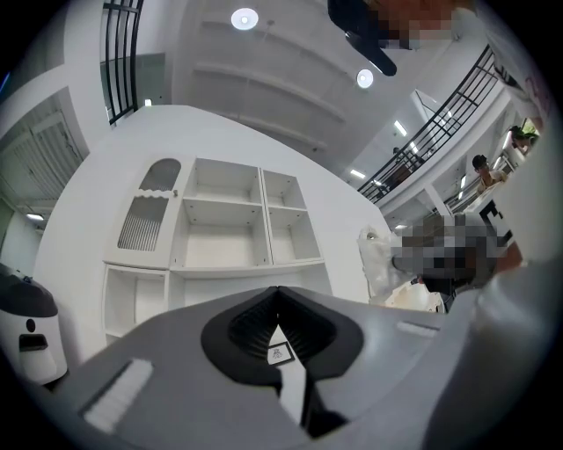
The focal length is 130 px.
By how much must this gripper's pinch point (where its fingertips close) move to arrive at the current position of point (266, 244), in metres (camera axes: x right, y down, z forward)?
(-0.067, 0.042, 0.486)

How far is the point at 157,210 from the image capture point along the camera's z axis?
1.437ft

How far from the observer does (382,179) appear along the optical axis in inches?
152.33

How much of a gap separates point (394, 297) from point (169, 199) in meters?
1.758

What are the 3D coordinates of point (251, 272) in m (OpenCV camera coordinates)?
(-0.127, 0.225, 0.579)

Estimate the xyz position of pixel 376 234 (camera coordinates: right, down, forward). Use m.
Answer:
(1.158, 0.124, 1.362)

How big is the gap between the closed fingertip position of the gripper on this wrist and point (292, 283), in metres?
0.753

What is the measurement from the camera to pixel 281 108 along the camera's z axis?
11.156 feet

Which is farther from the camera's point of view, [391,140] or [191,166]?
[391,140]

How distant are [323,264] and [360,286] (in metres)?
0.655

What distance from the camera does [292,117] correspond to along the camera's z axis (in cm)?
366.1

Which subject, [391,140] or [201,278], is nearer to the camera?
[201,278]

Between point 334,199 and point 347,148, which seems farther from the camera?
point 347,148

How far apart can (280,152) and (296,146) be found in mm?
3724

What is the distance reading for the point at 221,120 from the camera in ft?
4.707

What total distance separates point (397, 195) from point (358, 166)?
244.1 cm

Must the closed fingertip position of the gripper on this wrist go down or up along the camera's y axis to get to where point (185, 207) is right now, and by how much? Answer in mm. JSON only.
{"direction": "up", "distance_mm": 131}

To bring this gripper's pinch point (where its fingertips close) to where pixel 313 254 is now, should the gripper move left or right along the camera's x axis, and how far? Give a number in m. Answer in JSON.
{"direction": "right", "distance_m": 0.184}

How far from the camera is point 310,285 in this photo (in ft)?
2.434

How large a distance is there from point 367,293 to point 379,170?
15.893 ft

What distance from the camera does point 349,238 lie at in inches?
47.58

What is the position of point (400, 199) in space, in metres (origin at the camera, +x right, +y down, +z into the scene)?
(3.727, -0.732, 3.199)

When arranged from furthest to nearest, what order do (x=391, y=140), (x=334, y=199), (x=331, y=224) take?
(x=391, y=140)
(x=334, y=199)
(x=331, y=224)

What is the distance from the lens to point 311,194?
1289mm

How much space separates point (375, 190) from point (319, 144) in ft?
8.645

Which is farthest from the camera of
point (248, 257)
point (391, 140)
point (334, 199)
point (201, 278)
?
point (391, 140)

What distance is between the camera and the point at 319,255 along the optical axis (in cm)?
67.0
